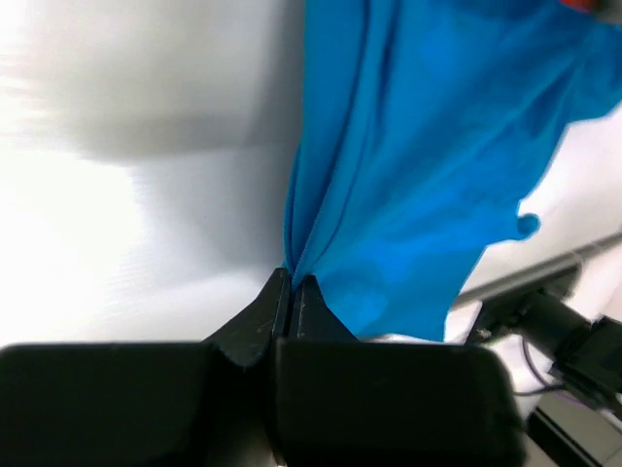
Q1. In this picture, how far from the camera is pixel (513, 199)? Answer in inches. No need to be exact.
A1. about 12 inches

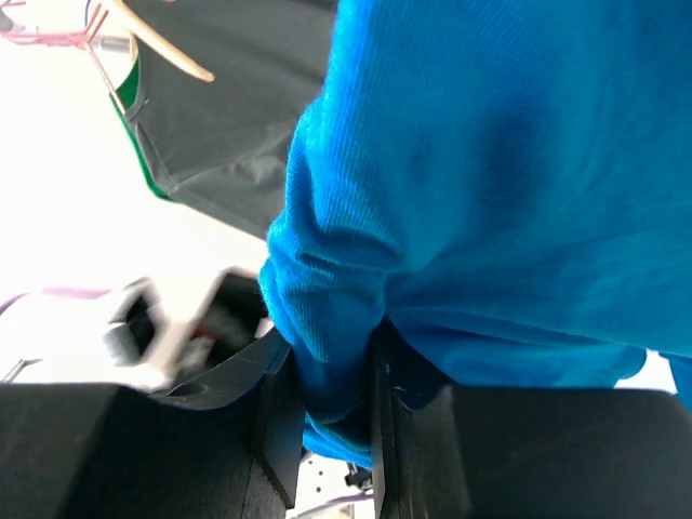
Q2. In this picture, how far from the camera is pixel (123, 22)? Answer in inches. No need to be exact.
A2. about 6 inches

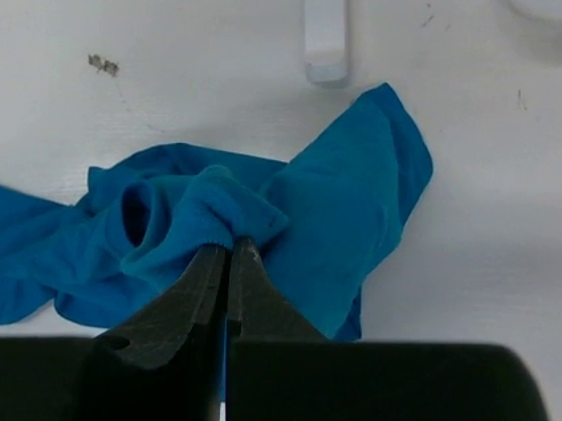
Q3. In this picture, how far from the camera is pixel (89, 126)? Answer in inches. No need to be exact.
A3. about 17 inches

